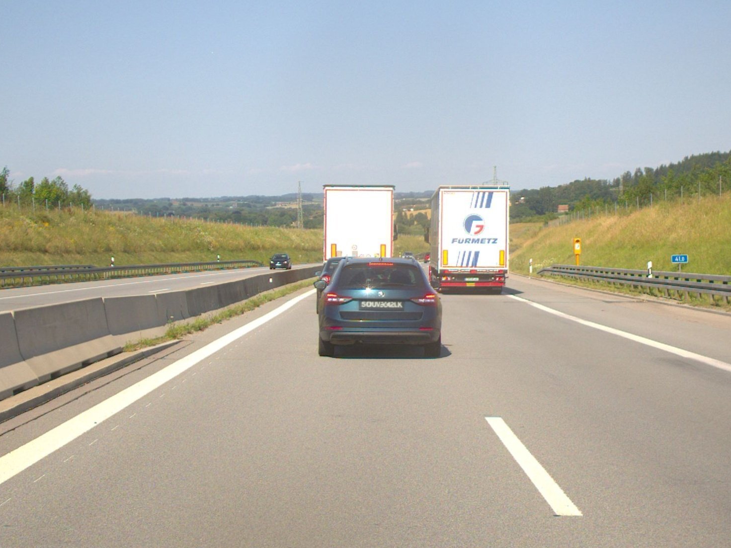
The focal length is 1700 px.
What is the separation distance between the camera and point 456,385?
64.0 ft

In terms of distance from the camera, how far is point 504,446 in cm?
1331

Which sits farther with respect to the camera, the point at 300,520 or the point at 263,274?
the point at 263,274

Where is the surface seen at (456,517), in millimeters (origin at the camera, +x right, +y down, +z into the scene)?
(523, 1385, 9734)

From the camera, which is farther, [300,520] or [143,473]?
[143,473]

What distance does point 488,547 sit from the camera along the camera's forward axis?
884 centimetres

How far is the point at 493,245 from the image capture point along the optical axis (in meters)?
60.8

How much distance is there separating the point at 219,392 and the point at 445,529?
899 cm

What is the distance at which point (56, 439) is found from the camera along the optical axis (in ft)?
44.8

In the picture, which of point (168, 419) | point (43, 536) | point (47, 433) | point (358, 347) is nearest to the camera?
point (43, 536)

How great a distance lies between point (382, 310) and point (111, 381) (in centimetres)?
455

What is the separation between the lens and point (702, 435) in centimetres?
1433

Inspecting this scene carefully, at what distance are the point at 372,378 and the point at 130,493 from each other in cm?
971

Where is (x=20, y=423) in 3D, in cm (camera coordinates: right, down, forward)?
(-299, 128, 1475)

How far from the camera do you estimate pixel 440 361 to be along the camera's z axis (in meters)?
23.6

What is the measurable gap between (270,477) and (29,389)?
244 inches

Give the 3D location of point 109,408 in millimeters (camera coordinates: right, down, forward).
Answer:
(-2437, 1269, 16234)

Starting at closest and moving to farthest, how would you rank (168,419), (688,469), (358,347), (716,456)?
(688,469), (716,456), (168,419), (358,347)

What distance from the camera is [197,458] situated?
12462 millimetres

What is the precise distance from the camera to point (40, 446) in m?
13.1

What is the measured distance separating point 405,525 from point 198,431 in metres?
5.14

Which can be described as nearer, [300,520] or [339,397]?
[300,520]

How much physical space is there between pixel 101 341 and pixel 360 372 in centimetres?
340
